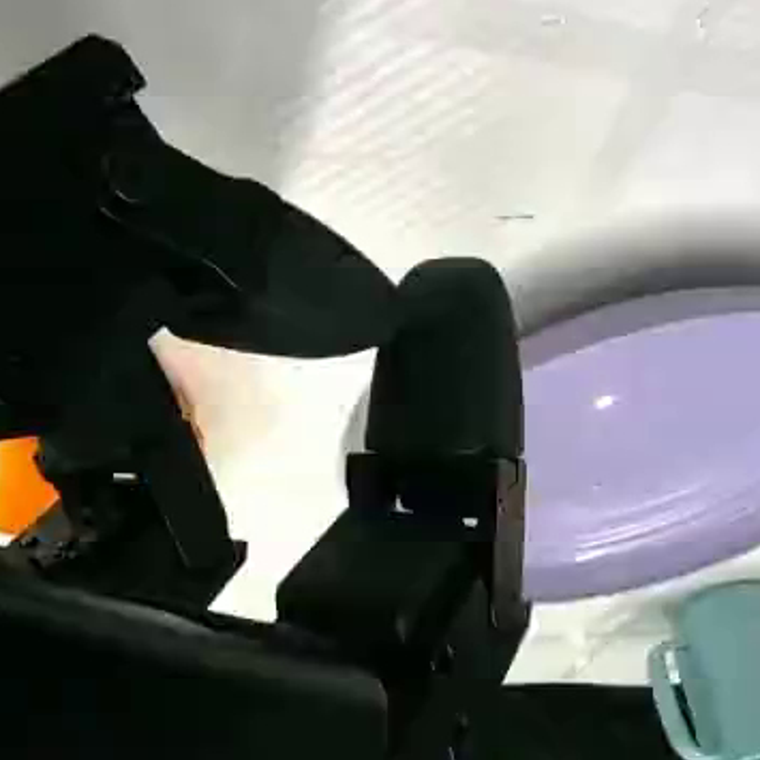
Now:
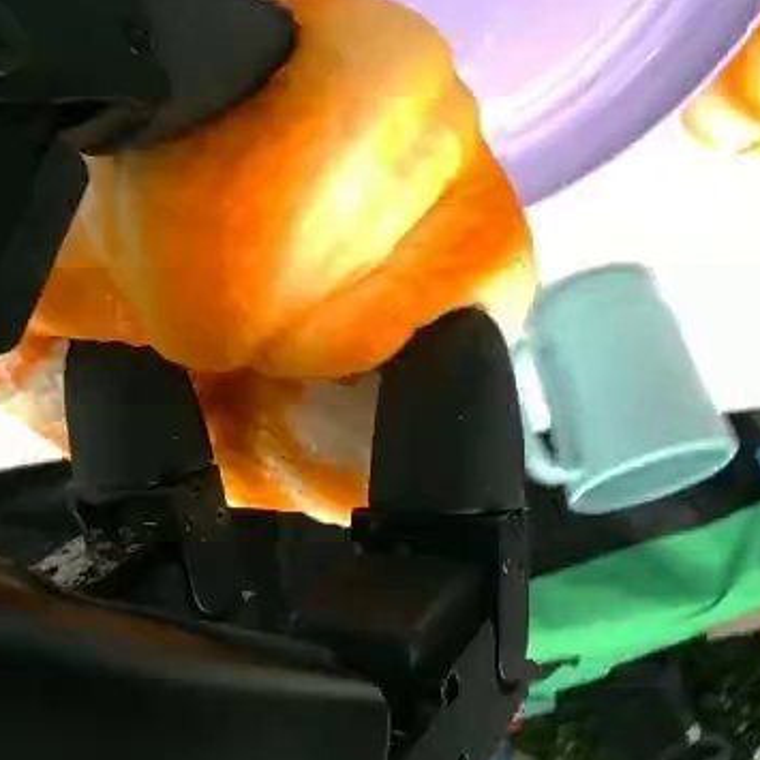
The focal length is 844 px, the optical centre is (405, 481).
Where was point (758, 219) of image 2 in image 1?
out of view
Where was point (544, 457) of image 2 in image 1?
[689, 741]
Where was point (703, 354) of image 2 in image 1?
out of view
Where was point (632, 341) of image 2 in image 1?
out of view
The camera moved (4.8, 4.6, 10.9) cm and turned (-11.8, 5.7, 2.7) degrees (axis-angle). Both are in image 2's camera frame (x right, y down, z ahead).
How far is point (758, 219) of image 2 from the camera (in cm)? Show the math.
Same point in image 1: out of view, so can't triangulate
Estimated depth ≈ 36.9 cm
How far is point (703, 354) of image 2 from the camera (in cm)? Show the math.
Same point in image 1: out of view, so can't triangulate
Estimated depth ≈ 50.5 cm
